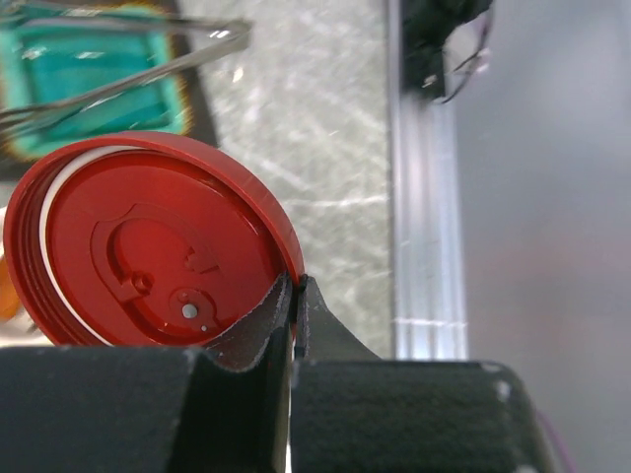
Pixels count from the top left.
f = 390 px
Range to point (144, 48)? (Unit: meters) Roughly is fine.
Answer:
approximately 0.41 m
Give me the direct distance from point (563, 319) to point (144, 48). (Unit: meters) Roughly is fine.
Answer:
approximately 0.60 m
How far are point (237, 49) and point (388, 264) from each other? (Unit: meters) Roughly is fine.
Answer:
approximately 0.31 m
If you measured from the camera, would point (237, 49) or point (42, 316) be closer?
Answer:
point (42, 316)
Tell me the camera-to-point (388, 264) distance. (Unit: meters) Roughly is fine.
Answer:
approximately 0.45 m
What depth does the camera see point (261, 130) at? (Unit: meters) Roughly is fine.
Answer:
approximately 0.44 m
